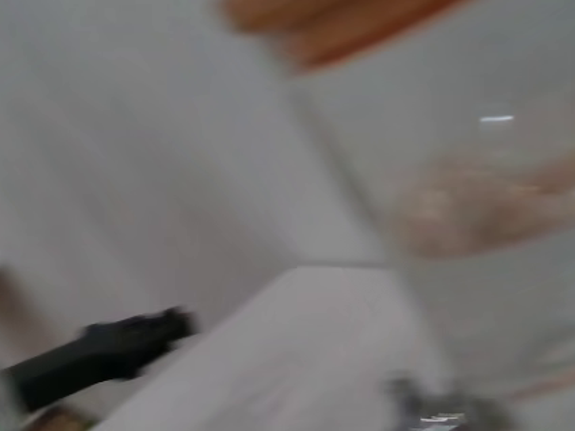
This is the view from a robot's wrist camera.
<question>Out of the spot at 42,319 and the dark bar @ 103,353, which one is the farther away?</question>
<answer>The spot at 42,319.</answer>
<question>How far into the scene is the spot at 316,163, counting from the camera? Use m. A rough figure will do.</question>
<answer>0.88 metres.</answer>
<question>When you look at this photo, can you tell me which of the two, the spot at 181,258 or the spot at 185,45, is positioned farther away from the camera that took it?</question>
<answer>The spot at 181,258.</answer>
